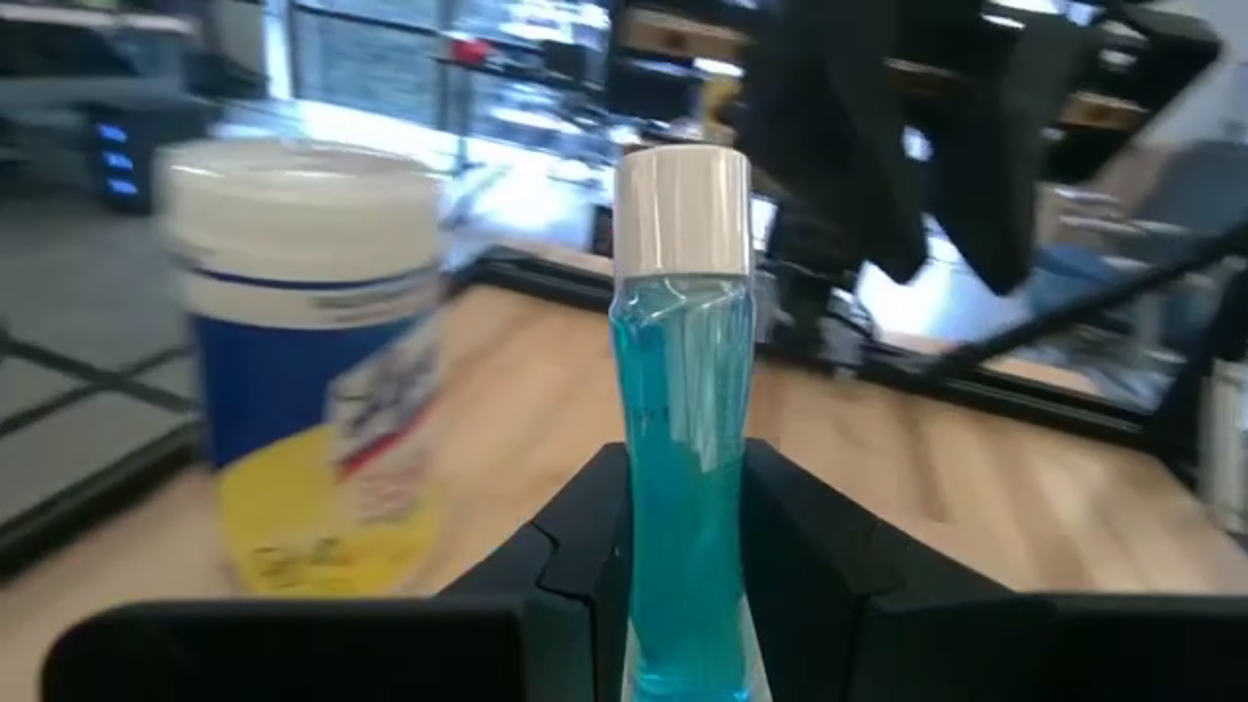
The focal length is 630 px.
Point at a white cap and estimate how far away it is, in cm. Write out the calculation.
Position in the image: (683, 184)
Opposite edges: (615, 213), (748, 209)
Size in the image = √((748 − 615)² + (213 − 209)²) = 133 px
Actual size ≈ 2.1 cm
Depth = focal length × actual size / size in the image = 630 × 2.1 / 133 = 9.9 cm
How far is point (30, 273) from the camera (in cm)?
240.7
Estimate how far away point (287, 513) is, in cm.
27.4
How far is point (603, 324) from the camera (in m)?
0.684
